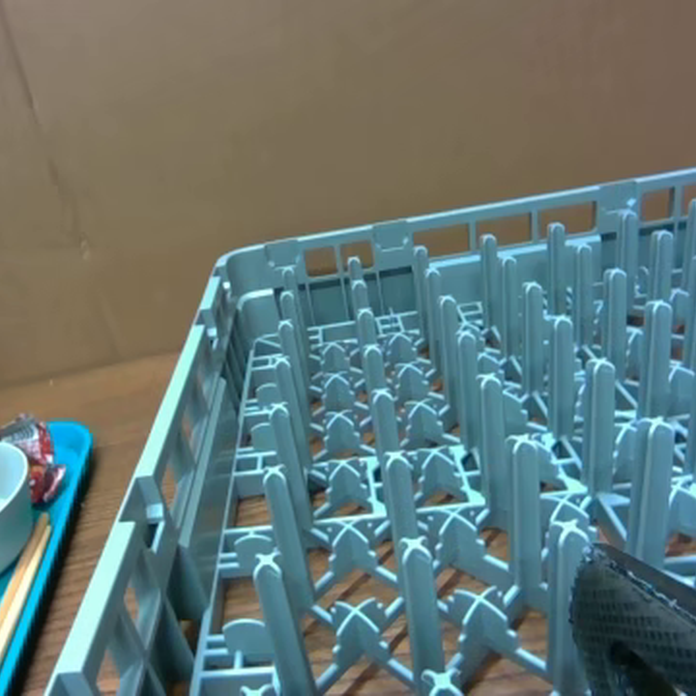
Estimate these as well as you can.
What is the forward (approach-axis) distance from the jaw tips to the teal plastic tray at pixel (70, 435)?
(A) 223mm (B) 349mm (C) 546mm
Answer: B
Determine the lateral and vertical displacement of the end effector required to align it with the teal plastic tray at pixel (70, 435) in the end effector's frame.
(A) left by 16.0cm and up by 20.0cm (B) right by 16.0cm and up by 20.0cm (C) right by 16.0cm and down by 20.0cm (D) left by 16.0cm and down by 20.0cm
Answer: D
